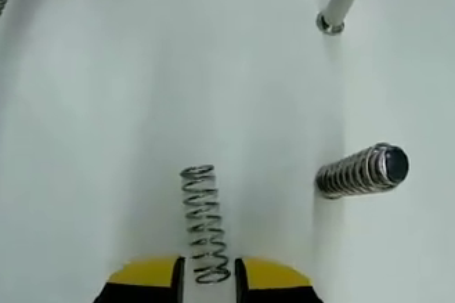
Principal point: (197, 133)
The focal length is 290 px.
Give the position of the sprung pin in the camera frame (x forward, y left, z up), in mm. -> (87, -52, -13)
I need the 3D location of the loose spring in the camera's coordinate frame (x forward, y left, z up). What is it in mm? -> (127, -1, -42)
